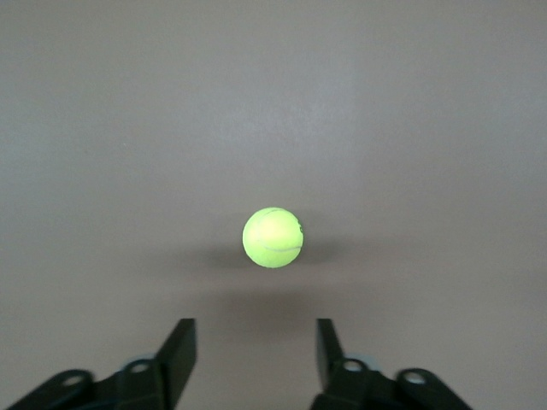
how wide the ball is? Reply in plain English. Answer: I'd say 6.7 centimeters.
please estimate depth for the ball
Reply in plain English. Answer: Close to 35.5 centimeters.
